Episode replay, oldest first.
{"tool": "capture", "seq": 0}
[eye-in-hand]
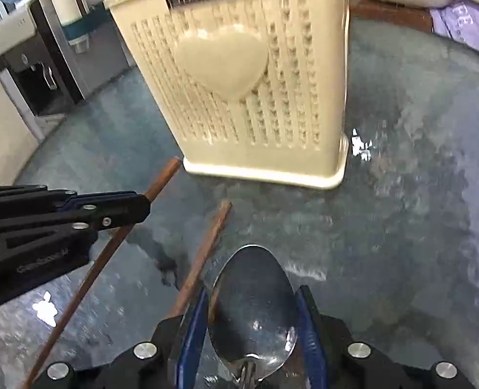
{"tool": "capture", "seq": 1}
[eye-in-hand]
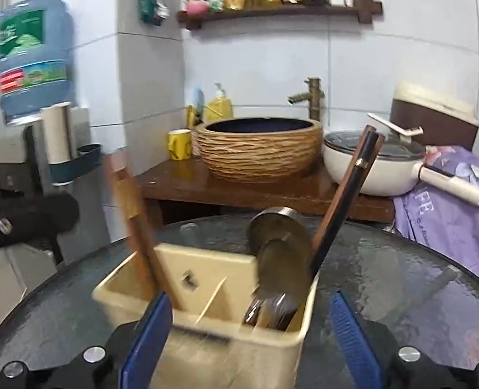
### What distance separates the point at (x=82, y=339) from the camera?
12.6 inches.

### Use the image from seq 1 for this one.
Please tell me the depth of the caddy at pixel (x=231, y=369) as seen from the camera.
6.4 inches.

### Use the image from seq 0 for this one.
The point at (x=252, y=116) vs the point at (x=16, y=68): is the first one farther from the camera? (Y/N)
N.

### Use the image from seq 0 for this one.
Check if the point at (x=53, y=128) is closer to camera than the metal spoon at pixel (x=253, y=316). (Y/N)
N.

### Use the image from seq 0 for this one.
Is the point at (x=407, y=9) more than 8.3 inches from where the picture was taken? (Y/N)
Y.

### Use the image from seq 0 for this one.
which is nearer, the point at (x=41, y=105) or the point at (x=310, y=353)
The point at (x=310, y=353).

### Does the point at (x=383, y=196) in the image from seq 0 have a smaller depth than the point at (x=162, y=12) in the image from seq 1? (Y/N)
Y.

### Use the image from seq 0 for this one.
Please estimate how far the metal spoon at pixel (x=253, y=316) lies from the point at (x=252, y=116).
4.8 inches.

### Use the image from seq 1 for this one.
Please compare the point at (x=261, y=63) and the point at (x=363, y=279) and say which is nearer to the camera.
The point at (x=363, y=279).

